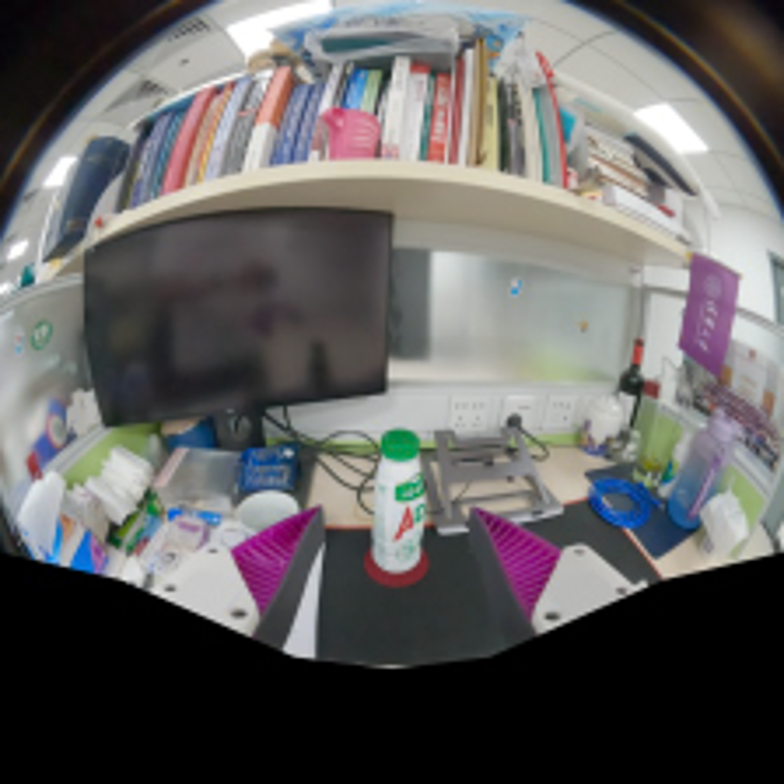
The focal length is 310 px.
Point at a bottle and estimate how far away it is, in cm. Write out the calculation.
Position in the image: (397, 519)
Edges: (374, 500), (420, 503)
Span in the image = sqrt((420 - 374)**2 + (503 - 500)**2) = 46 px
True span ~ 4.9 cm
Depth = focal length * true span / span in the image = 310 * 4.9 / 46 = 33.0 cm
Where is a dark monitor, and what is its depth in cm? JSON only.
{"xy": [225, 313], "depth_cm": 39.9}
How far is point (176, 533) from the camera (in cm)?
32.7
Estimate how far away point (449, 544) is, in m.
0.41
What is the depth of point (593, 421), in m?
0.57
